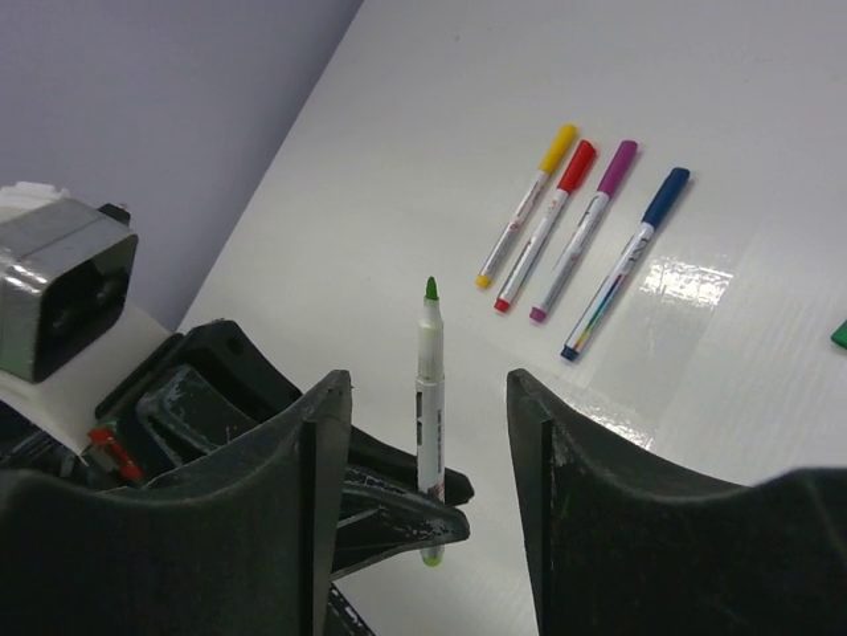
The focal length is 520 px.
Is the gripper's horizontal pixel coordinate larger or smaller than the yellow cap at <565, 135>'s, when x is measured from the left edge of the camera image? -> Smaller
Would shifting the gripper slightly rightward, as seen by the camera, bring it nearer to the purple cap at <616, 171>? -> Yes
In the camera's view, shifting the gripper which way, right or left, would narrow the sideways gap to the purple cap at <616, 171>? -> Right
